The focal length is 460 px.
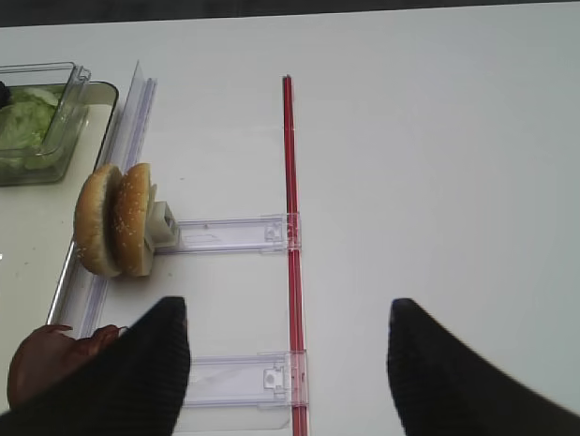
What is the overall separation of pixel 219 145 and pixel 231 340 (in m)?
0.215

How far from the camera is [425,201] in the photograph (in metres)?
0.432

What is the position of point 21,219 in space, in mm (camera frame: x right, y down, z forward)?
(-251, 2, 431)

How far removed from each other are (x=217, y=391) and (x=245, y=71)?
0.378 m

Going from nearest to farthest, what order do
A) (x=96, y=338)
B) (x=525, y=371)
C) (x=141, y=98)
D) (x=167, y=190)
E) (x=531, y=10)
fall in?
(x=96, y=338) → (x=525, y=371) → (x=167, y=190) → (x=141, y=98) → (x=531, y=10)

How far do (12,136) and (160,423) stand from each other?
46.4 cm

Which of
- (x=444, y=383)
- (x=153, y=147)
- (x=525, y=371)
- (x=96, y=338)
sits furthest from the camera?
(x=153, y=147)

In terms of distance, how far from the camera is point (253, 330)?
36.1 centimetres

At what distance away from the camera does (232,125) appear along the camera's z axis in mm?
502

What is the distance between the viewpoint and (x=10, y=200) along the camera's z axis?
1.461 ft

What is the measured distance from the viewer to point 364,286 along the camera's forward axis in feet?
1.250

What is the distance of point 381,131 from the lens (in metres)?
0.489

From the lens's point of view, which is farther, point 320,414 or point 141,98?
point 141,98

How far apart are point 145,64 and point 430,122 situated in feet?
1.160

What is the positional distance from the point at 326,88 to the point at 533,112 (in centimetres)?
22.8

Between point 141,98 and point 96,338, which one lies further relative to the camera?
point 141,98

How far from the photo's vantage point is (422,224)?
1.365 feet

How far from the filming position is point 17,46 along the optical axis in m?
0.603

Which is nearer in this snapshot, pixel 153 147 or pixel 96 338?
pixel 96 338

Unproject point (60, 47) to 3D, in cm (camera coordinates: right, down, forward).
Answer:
(-30.1, -22.4, 59.9)

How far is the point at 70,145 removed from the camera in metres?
0.472

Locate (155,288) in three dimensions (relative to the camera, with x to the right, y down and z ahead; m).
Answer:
(-0.113, 0.059, 0.386)

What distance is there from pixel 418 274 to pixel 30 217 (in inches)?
14.07
